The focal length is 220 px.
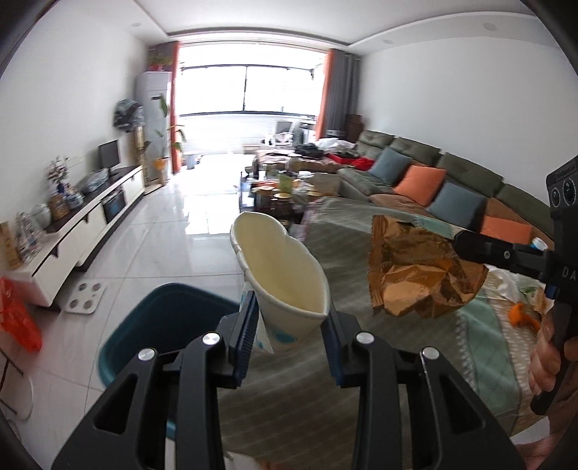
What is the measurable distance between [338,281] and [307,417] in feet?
0.491

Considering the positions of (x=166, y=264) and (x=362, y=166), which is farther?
(x=362, y=166)

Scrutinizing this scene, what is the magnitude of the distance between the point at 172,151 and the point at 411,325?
11.198 ft

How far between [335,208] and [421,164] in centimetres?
183.9

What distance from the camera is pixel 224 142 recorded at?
13.079 feet

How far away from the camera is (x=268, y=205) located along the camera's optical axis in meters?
1.085

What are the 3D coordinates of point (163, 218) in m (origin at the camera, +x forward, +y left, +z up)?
(1.799, 1.175, 0.195)

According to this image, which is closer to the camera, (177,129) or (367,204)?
(367,204)

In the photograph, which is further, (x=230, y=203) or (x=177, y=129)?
(x=177, y=129)

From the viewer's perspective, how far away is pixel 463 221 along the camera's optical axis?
3.910 feet

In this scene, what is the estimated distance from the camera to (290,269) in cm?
11.5

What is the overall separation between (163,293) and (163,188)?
270.5 cm

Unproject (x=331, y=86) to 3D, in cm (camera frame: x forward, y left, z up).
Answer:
(281.9, -62.6, 237.9)

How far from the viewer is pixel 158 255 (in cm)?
134.7

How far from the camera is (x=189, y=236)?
159.0cm

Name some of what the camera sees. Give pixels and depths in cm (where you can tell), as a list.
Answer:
- TV cabinet (94, 213)
- cluttered coffee table (282, 195): 110.4 cm
- orange peel (524, 315)
- grey-green cloth (337, 404): 12.5 cm
- squashed white paper cup (285, 275): 11.5 cm
- dark teal bin (159, 325): 26.9 cm

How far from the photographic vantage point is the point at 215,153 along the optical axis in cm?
402.6

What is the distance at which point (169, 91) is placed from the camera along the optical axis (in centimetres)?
221.4
